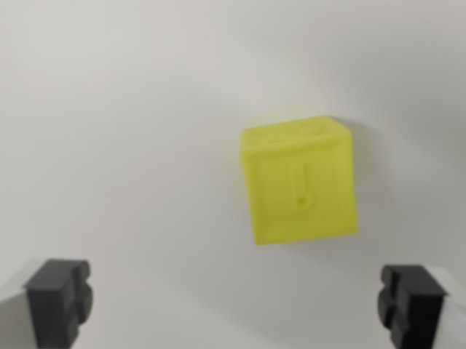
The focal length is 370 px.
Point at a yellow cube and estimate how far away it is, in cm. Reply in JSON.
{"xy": [296, 161], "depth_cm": 18.9}
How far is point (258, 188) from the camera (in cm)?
19.2
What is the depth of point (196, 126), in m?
0.232
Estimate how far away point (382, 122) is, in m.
0.232
